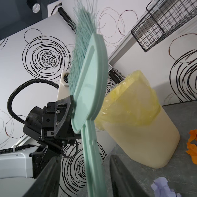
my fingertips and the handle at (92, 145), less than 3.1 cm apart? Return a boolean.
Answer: true
